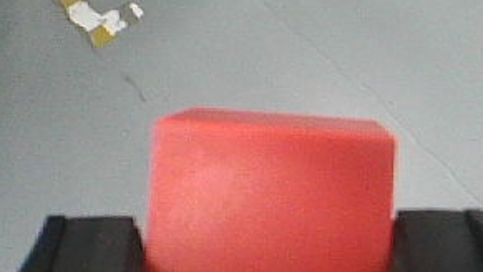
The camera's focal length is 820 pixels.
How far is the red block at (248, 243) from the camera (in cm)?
11.2
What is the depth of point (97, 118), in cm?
129.7
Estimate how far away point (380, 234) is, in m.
0.110
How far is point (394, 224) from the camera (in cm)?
11.5
